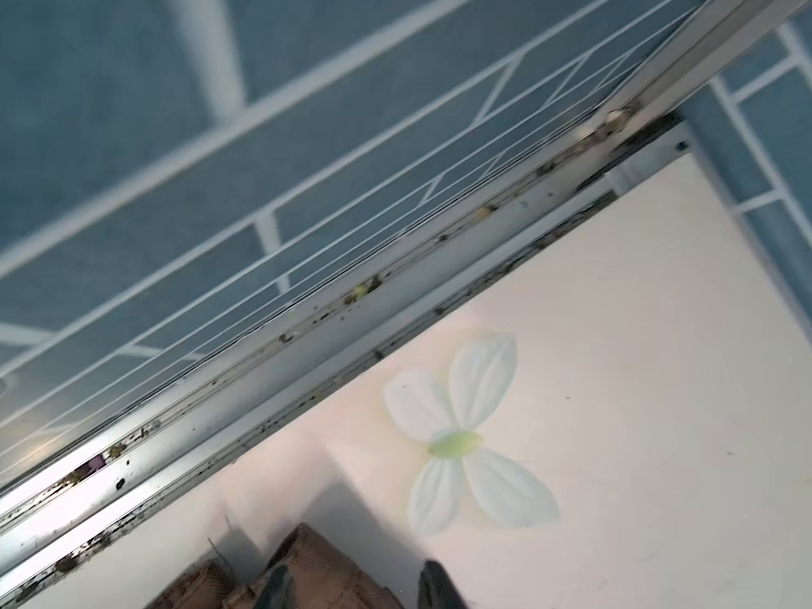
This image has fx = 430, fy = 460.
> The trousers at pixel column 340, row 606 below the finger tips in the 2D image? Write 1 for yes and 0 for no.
1
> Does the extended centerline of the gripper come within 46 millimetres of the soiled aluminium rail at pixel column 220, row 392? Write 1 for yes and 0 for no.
0
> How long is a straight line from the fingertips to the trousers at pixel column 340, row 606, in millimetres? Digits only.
148
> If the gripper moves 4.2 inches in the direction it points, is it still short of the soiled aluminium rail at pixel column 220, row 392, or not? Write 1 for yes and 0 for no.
1
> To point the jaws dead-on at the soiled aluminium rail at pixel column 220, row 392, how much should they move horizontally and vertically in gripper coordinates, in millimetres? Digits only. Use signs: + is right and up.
-84, -72
